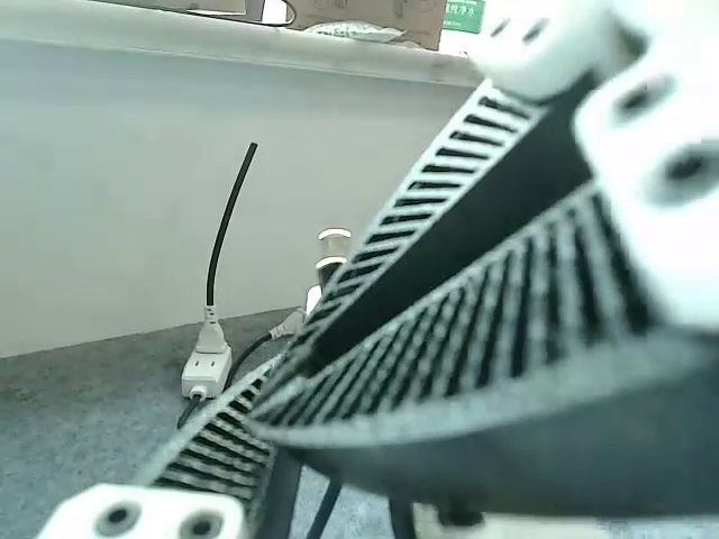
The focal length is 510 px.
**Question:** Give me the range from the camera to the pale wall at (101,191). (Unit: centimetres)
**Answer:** Depth: 40.8 centimetres.

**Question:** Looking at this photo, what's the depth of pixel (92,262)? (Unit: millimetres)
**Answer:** About 421 millimetres.

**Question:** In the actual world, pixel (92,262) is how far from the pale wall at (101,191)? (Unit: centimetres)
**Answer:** Looks like 6.0 centimetres.

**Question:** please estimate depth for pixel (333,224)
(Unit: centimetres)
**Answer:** The camera is 53.3 centimetres from pixel (333,224).

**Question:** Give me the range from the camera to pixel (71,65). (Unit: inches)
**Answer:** Roughly 14.6 inches from the viewpoint.

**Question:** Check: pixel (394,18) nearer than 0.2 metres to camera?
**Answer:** no

